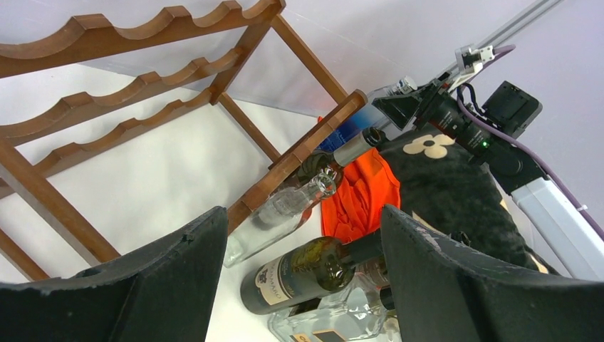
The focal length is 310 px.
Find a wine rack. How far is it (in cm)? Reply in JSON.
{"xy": [89, 39], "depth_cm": 26.0}
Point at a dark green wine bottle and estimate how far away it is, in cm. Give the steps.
Location: (309, 273)
Opposite edges: (303, 244), (321, 297)
Apparent size = sqrt((321 - 303)^2 + (297 - 244)^2) = 56 px
Physical size: about 7.0 cm
Distance from the camera = focal length * physical size / apparent size = 310 * 7.0 / 56 = 38.8 cm
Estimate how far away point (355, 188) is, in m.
0.733
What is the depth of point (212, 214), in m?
0.126
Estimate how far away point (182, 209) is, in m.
0.507
